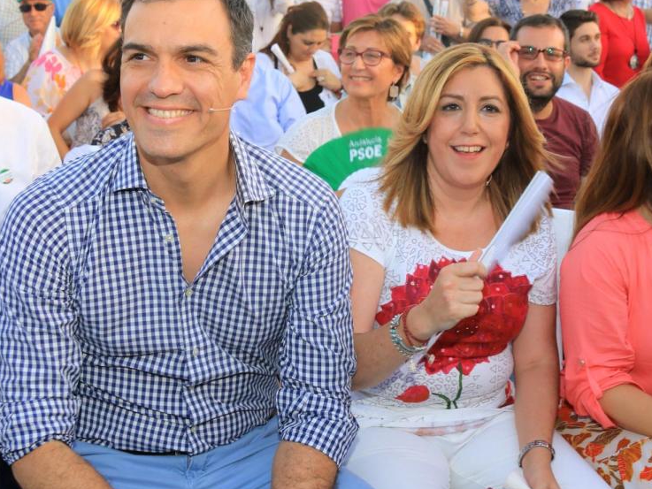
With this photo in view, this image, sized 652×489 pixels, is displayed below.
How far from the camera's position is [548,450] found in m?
2.71

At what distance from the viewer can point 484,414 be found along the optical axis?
2930 millimetres

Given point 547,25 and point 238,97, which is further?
point 547,25

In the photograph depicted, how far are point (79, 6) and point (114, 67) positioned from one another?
1.28 m

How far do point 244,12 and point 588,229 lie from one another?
1.32 m

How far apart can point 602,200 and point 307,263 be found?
3.80ft

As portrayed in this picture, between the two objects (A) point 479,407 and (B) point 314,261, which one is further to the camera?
(A) point 479,407

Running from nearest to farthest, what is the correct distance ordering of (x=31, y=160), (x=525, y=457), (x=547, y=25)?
1. (x=525, y=457)
2. (x=31, y=160)
3. (x=547, y=25)

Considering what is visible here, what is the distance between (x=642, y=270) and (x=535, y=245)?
0.34 meters

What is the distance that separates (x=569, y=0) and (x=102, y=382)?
24.1ft

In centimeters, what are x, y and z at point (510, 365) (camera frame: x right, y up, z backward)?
(58, -39, -298)

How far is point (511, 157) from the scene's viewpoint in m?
3.19

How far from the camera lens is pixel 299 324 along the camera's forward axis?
2394 mm

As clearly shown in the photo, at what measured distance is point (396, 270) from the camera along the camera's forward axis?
2886mm

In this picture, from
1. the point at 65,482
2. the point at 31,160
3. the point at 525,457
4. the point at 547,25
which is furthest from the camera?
the point at 547,25

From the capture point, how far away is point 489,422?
292 cm

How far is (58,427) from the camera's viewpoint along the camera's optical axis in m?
2.20

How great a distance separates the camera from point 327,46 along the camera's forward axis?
7537mm

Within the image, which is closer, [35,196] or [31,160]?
[35,196]

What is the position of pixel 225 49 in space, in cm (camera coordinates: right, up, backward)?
(-25, 49, -229)

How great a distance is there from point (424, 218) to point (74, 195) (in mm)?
1163

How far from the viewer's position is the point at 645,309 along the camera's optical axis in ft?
9.38

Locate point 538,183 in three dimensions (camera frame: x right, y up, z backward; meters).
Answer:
(0.51, 0.15, -2.27)
